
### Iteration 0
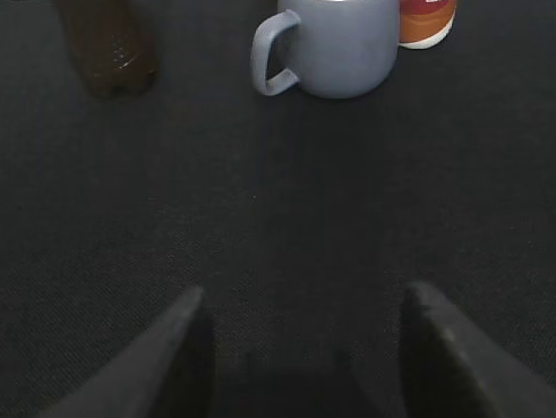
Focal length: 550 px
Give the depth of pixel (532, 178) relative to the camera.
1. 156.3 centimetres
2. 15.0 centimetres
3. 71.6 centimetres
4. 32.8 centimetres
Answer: 4.
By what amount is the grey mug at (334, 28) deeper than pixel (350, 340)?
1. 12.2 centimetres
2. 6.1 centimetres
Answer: 2.

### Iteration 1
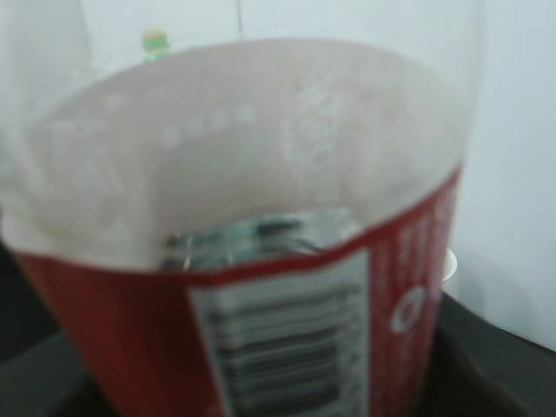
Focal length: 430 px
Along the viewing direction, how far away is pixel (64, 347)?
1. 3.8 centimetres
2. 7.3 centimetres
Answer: 2.

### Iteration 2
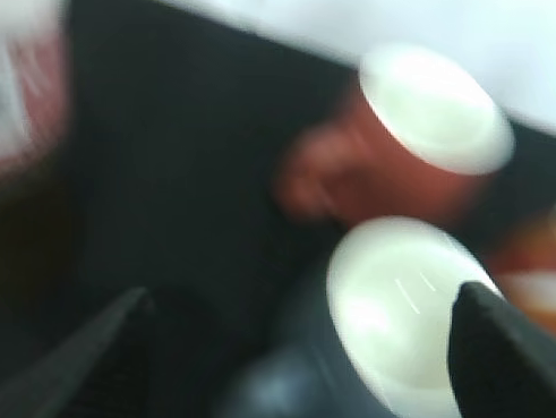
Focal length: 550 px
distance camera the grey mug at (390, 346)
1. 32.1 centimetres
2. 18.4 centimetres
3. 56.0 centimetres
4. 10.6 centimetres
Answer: 2.
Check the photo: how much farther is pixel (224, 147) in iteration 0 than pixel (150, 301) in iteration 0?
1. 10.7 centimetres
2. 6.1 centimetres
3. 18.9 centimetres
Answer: 2.
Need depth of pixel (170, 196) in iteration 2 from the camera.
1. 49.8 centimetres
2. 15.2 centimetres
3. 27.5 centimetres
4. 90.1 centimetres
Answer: 3.
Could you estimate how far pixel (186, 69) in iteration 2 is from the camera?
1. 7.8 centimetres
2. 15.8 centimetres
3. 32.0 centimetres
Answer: 3.
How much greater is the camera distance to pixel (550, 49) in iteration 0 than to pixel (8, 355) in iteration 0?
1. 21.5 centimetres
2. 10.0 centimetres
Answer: 2.
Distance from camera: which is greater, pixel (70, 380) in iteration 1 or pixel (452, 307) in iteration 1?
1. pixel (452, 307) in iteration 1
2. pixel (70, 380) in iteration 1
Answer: 1.
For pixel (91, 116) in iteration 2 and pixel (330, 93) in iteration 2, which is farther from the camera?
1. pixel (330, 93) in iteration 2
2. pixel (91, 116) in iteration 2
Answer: 1.
